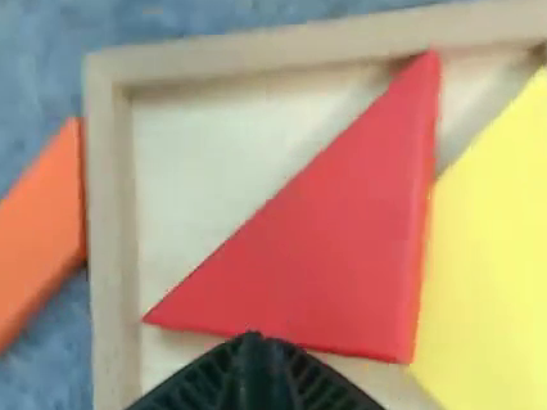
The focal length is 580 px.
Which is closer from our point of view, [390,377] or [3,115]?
[390,377]

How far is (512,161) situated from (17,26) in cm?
14.0

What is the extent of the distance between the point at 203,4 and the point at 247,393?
101 mm

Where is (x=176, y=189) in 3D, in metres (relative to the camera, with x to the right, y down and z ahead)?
(-0.025, -0.004, 0.152)

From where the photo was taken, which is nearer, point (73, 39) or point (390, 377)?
point (390, 377)

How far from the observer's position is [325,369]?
0.11 meters

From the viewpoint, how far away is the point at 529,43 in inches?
4.97

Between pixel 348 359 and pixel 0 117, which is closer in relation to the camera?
pixel 348 359

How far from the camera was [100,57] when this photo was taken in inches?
6.11

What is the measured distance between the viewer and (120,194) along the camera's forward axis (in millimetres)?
151

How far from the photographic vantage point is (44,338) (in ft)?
0.54

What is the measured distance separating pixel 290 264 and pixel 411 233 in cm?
2.9

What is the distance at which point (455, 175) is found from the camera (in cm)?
12.8

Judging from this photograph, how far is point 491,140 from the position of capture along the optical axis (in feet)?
0.41

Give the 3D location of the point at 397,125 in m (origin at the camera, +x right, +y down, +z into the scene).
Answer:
(0.028, -0.018, 0.130)

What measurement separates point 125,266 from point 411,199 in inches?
2.92

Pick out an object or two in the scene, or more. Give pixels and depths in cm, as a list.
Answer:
- red triangle (326, 255): 13.1 cm
- yellow triangle (492, 316): 12.4 cm

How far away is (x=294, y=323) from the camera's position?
0.13 metres
